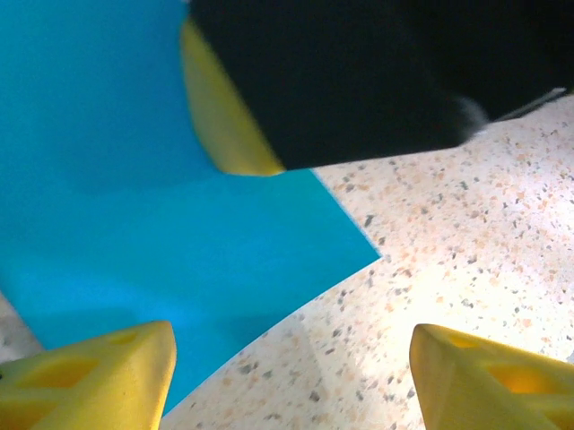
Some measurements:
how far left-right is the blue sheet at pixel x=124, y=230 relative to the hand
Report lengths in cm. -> 5.2 cm to the left
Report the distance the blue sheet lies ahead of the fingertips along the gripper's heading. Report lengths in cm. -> 2.5 cm
